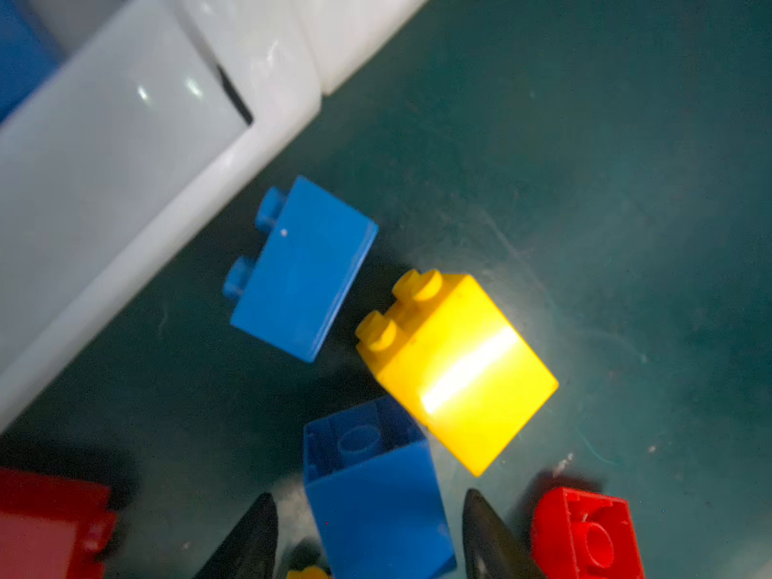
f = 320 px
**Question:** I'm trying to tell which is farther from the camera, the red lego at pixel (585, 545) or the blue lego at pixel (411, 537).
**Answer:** The red lego is deeper.

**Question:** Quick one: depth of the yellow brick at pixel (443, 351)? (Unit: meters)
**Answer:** Around 0.081 m.

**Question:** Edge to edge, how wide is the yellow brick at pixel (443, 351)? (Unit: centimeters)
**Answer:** Roughly 4.6 cm.

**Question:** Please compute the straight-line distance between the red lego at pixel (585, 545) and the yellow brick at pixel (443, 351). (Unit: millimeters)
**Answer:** approx 100 mm

